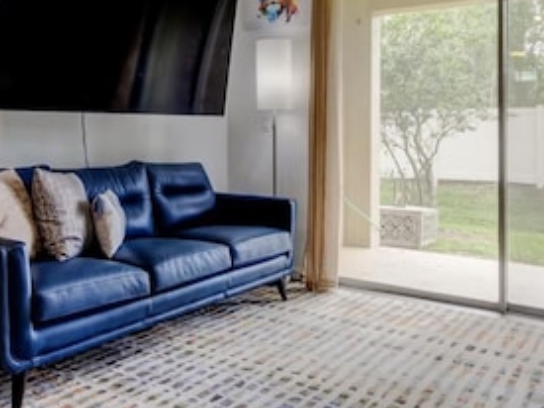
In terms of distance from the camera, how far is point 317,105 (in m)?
4.23

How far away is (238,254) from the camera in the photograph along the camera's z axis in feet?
11.4

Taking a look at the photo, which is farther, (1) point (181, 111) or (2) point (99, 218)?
(1) point (181, 111)

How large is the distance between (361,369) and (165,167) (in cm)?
177

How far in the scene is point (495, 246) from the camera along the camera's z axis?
3953mm

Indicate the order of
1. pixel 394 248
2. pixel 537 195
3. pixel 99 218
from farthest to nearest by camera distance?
1. pixel 394 248
2. pixel 537 195
3. pixel 99 218

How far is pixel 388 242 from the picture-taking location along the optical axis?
4.53 metres

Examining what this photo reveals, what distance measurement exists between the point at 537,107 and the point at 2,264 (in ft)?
10.0

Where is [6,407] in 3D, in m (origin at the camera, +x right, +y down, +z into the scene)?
(-1.02, 0.77, 2.44)

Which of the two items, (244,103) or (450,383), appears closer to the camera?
(450,383)

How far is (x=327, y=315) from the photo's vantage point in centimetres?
372

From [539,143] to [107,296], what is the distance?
2635mm

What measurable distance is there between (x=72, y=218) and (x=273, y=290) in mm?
1752

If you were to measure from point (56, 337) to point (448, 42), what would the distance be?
118 inches

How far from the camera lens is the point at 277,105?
4.26m

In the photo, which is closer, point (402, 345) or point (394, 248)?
point (402, 345)

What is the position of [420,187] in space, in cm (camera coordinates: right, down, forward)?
(102, -13, 427)

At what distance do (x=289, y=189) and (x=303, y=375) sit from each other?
200cm

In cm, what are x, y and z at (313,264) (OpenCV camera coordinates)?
(28, 40, 433)

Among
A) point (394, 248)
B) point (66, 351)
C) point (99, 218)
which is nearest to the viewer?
point (66, 351)

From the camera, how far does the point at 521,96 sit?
3.73 meters

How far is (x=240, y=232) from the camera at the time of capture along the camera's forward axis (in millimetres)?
3638

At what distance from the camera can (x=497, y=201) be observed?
12.7ft
